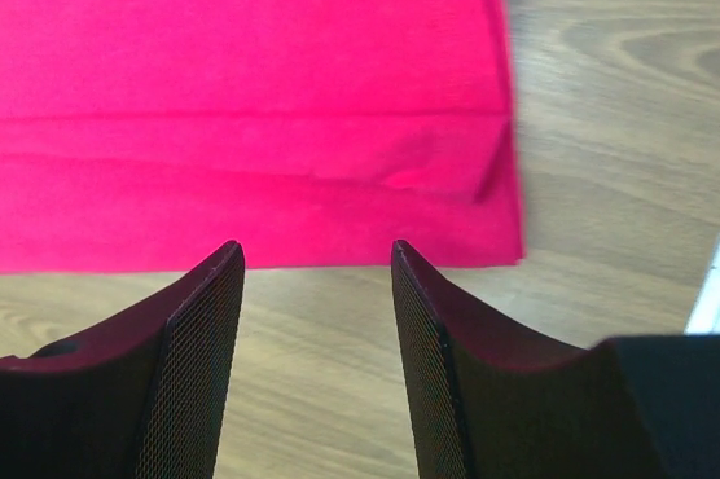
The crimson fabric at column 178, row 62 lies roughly 0.146 meters from the fingertips.
